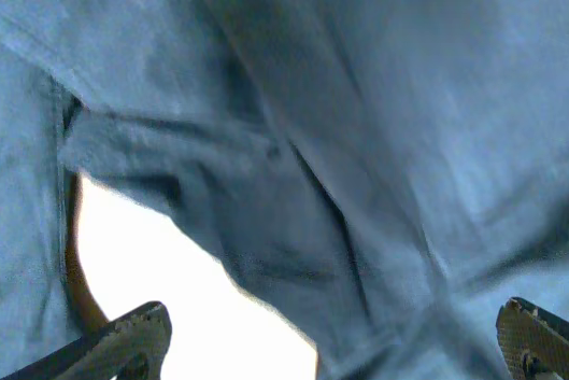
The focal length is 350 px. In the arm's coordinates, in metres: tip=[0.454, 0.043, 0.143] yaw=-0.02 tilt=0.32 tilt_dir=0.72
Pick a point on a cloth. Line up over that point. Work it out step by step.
Cloth: pixel (402, 151)
Where the gripper would land: (280, 191)
Error right in the image ≈ 0.087 m
Error up in the image ≈ 0.026 m
Image right, in the arm's axes = (cos(yaw), sin(yaw)) = (cos(-0.02), sin(-0.02)) = (1.000, -0.020)
Image up, in the arm's axes = (-sin(yaw), cos(yaw)) = (0.020, 1.000)
Move = error right × image right + error up × image up = 0.087 × (1.000, -0.020) + 0.026 × (0.020, 1.000) = (0.088, 0.024) m
Goal = tip + move = (0.454, 0.043) + (0.088, 0.024) = (0.542, 0.067) m
Distance to move = √(0.088² + 0.024²) = 0.091 m
Already lined up (within 0.02 m)? 0.091 ≥ 0.02, so no
